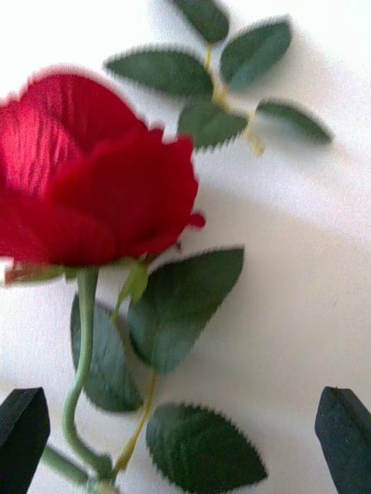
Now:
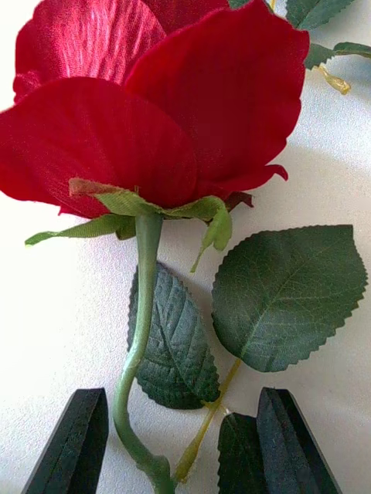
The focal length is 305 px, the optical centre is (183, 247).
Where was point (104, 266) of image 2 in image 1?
[52, 301]
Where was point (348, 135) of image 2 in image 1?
[266, 185]
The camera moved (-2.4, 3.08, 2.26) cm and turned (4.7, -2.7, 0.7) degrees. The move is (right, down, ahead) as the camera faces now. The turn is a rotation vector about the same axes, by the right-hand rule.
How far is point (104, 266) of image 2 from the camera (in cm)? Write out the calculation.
In image 1: (52, 301)
Lens distortion: small
Corrected for the turn = (52, 301) rotated by (-4.7, 2.7, -0.7) degrees = (67, 327)
Shift in y = 327 - 266 = 61 px
Pixels from centre = 327 - 247 = 80 px
Depth = (focal length × move down - pixels from centre × move ahead) / shift = (305 × 3.08 - 80 × 2.26) / 61 = (939.4 - 180.8) / 61 = 758.6 / 61 = 12.4 cm
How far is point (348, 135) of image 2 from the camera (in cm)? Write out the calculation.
In image 1: (266, 185)
Lens distortion: small
Corrected for the turn = (266, 185) rotated by (-4.7, 2.7, -0.7) degrees = (280, 209)
Shift in y = 209 - 135 = 74 px
Pixels from centre = 209 - 247 = -38 px
Depth = (focal length × move down - pixels from centre × move ahead) / shift = (305 × 3.08 - (-38) × 2.26) / 74 = (939.4 - (-85.88)) / 74 = 1025.28 / 74 = 13.9 cm
